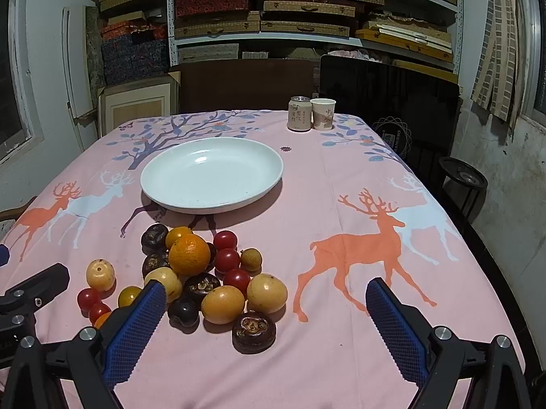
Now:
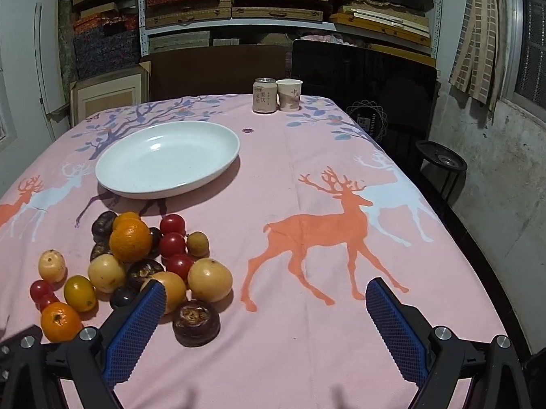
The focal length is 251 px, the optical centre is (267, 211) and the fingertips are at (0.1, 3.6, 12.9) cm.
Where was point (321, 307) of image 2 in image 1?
[363, 318]
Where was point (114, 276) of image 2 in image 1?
[173, 288]
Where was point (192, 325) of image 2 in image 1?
[253, 334]
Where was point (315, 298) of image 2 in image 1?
[358, 310]
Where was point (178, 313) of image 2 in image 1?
[239, 323]
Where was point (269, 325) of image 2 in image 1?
[319, 334]
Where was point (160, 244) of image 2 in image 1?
[215, 259]
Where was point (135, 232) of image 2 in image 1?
[196, 248]
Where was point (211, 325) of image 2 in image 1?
[271, 334]
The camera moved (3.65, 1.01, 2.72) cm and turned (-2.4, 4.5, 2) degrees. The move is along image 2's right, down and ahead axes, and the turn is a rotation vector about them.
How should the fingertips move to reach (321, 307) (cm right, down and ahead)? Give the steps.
Match in image 1: (363, 318)
Lens distortion: too large to triangulate
Depth by eye ~ 22.3 cm
Right of the camera ~ 5.1 cm
Down from the camera ~ 9.2 cm
Offset = (right, down, depth) - fingertips = (5.1, 9.2, 22.3) - (0.1, 3.6, 12.9) = (5.0, 5.6, 9.4) cm
Would the fingertips close on that exact spot? no
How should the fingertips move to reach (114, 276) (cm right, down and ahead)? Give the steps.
Match in image 1: (173, 288)
Lens distortion: too large to triangulate
Depth by eye ~ 20.7 cm
Right of the camera ~ -15.0 cm
Down from the camera ~ 6.4 cm
Offset = (right, down, depth) - fingertips = (-15.0, 6.4, 20.7) - (0.1, 3.6, 12.9) = (-15.1, 2.8, 7.8) cm
Would the fingertips close on that exact spot? no
